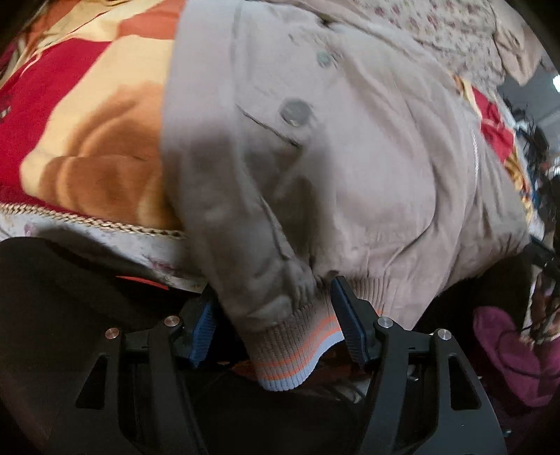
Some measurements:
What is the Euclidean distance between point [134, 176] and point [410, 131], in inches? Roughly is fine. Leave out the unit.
7
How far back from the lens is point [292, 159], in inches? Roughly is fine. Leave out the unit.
4
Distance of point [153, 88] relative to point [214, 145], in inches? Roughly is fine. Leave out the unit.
3
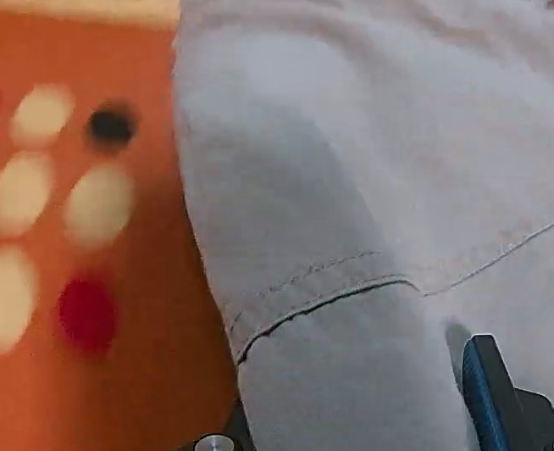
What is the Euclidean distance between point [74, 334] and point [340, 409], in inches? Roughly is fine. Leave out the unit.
6
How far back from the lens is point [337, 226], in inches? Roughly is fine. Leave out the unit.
5
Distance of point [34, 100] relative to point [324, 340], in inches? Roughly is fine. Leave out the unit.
9
